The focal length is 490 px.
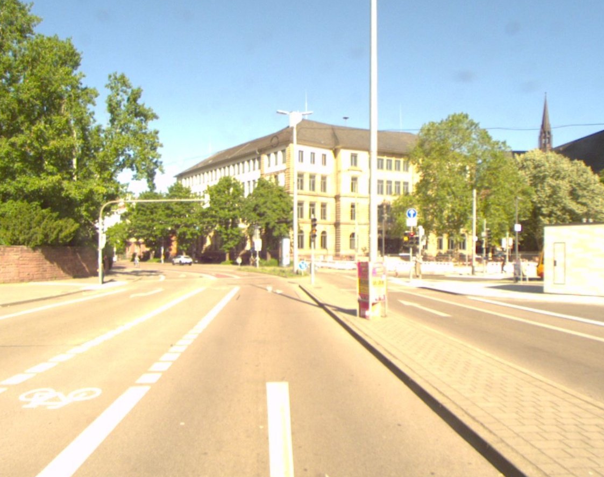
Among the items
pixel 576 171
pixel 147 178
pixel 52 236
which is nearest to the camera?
pixel 52 236

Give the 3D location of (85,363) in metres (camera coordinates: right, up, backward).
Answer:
(-3.62, -2.08, -7.78)

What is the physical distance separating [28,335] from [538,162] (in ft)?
236

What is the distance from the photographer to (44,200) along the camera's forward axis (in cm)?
3088

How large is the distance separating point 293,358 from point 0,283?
86.2ft

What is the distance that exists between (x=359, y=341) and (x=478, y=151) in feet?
206

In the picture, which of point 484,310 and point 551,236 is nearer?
point 484,310

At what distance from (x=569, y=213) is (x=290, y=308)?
200ft

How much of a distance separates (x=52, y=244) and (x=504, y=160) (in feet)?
177

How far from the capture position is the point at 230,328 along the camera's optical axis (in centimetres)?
1142

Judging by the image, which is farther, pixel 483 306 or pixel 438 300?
pixel 438 300

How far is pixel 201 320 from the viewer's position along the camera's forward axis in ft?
43.0

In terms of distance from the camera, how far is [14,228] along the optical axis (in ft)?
96.4

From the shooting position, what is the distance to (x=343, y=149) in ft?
266

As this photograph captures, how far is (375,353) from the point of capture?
307 inches

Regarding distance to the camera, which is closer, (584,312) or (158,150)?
(584,312)

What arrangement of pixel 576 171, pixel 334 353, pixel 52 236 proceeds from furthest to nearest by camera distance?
pixel 576 171, pixel 52 236, pixel 334 353

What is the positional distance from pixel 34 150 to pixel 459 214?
5530cm

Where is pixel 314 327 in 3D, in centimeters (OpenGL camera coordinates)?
(26, -208, -1140)

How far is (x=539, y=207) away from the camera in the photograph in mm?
74533

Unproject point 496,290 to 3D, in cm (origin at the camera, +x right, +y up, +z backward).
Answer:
(894, -248, -2351)

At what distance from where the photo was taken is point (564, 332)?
37.2 ft

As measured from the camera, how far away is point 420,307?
15835mm
